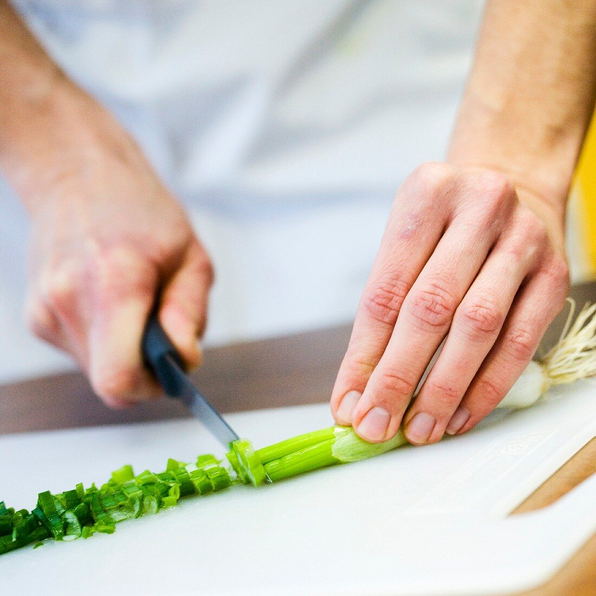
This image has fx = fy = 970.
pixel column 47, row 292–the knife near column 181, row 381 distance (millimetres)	110
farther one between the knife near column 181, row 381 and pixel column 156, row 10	pixel column 156, row 10
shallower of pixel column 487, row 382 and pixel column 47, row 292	pixel column 487, row 382
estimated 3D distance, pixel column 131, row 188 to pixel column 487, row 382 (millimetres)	249
